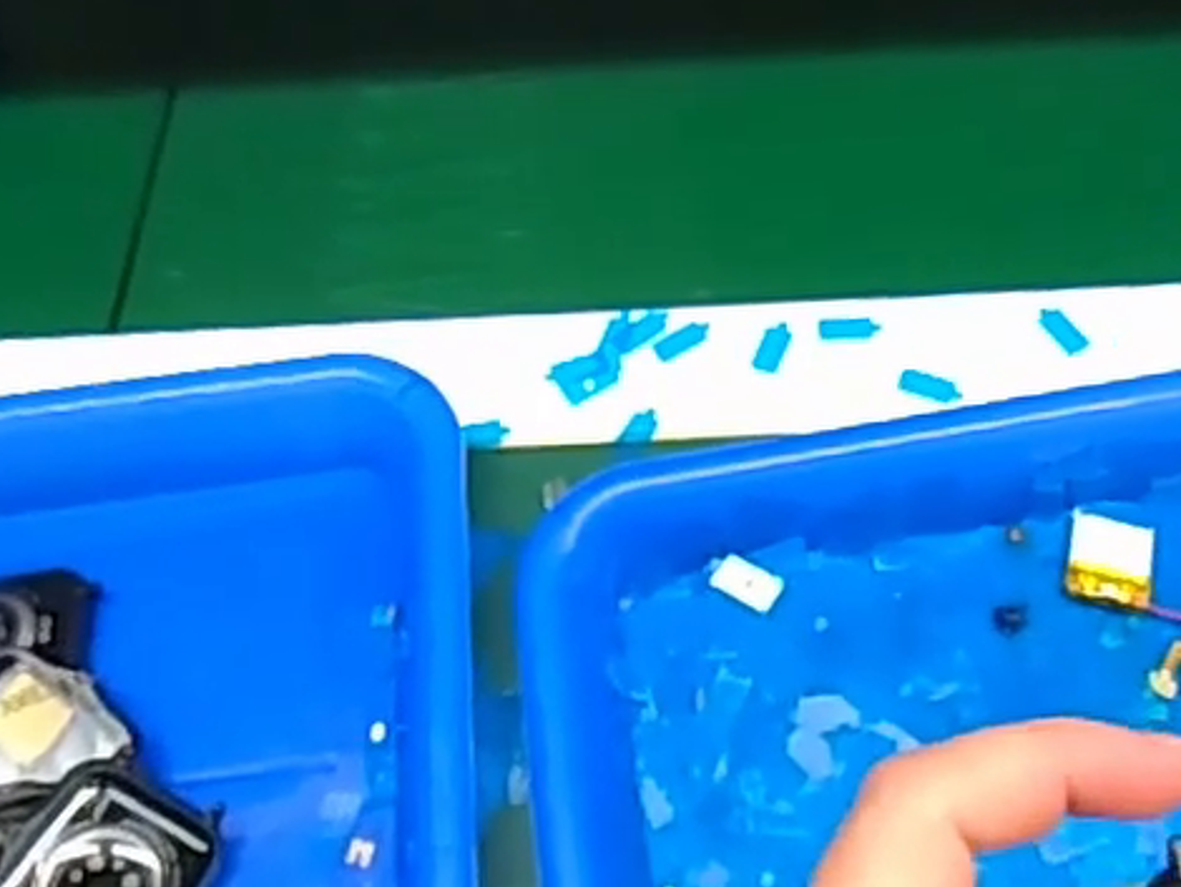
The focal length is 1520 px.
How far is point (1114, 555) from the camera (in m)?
0.353
